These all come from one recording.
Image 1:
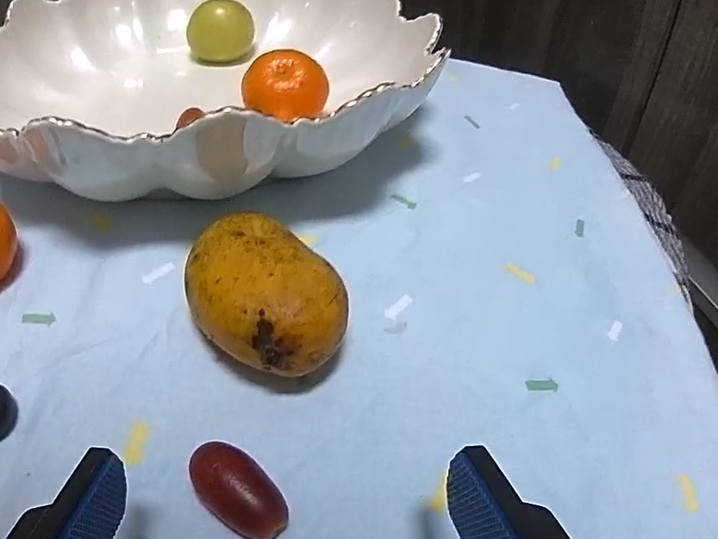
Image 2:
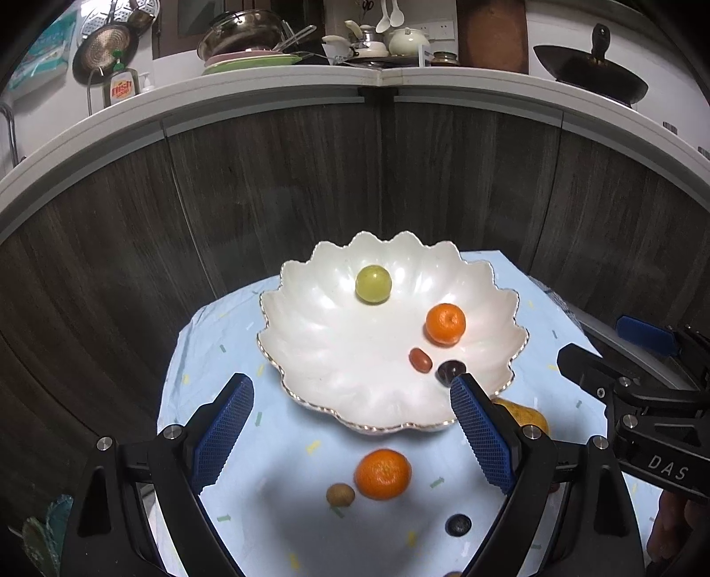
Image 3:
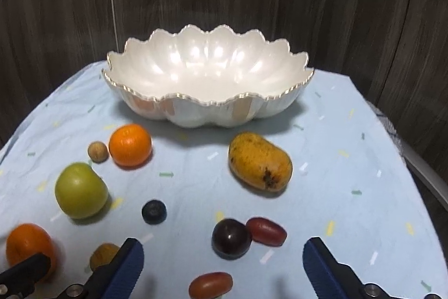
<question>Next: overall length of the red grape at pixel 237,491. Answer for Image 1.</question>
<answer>roughly 0.033 meters</answer>
